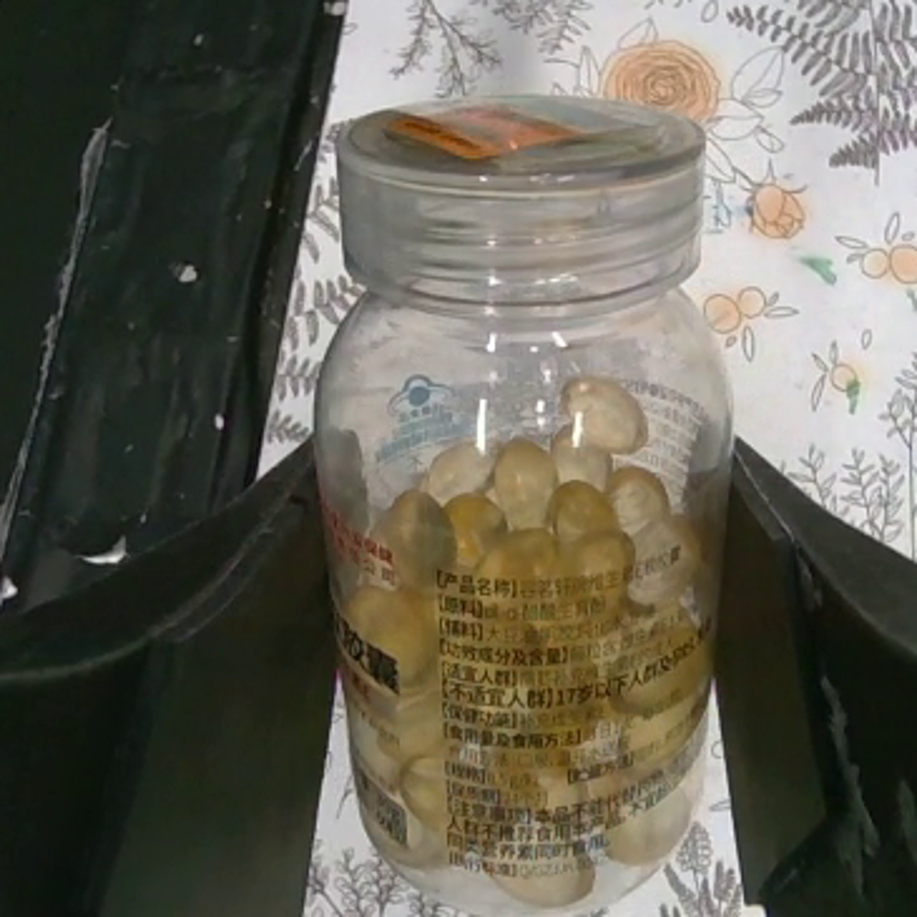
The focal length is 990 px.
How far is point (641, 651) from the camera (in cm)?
10.9
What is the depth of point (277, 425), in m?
0.310
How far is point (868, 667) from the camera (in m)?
0.073
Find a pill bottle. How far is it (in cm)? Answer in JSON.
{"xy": [526, 393], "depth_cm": 10.0}
